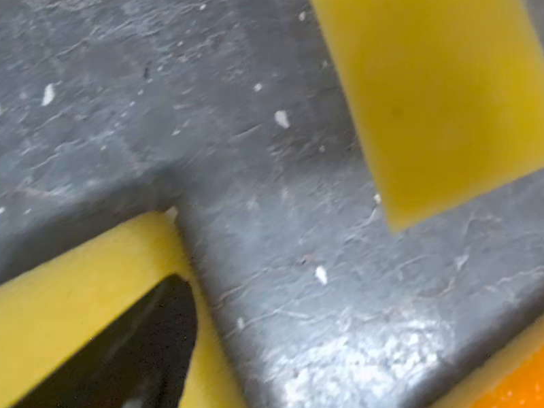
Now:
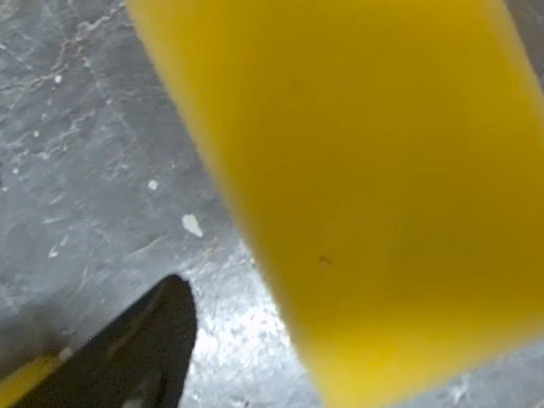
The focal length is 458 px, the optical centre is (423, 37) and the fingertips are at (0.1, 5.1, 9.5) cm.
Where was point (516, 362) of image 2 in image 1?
[502, 240]
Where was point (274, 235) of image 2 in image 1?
[368, 90]
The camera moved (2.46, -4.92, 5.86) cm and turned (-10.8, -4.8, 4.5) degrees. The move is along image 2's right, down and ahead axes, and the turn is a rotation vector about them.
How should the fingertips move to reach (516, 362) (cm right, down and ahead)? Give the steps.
Same point in image 1: (502, 240)
Lens distortion: small
With the camera's turn undone = (502, 240) rotated by (10.8, 4.8, -4.5) degrees = (548, 139)
Shift in y = 139 - 362 = -223 px
Pixels from centre = 139 - 37 = 102 px
Depth = (focal length × move down - pixels from centre × move ahead) / shift = (458 × (-4.92) - 102 × 5.86) / (-223) = (-2253.36 - 597.72) / (-223) = -2851.08 / (-223) = 12.8 cm
Right of the camera ≈ 2.6 cm
Down from the camera ≈ 8.5 cm
From the fingertips = (right, down, depth) - fingertips = (2.6, 8.5, 12.8) - (0.1, 5.1, 9.5) = (2.5, 3.4, 3.3) cm
Would the fingertips close on that exact spot? no
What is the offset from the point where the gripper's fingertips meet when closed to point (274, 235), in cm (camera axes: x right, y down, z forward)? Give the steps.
Same point in image 1: (368, 90)
Lens distortion: small
With the camera's turn undone = (368, 90) rotated by (10.8, 4.8, -4.5) degrees = (408, 6)
Shift in y = 6 - 235 = -229 px
Pixels from centre = 6 - 37 = -31 px
Depth = (focal length × move down - pixels from centre × move ahead) / shift = (458 × (-4.92) - (-31) × 5.86) / (-229) = (-2253.36 - (-181.66)) / (-229) = -2071.7 / (-229) = 9.0 cm
Right of the camera ≈ -2.9 cm
Down from the camera ≈ 3.7 cm
From the fingertips = (right, down, depth) - fingertips = (-2.9, 3.7, 9.0) - (0.1, 5.1, 9.5) = (-3.0, -1.4, -0.5) cm
Would the fingertips close on that exact spot? maybe
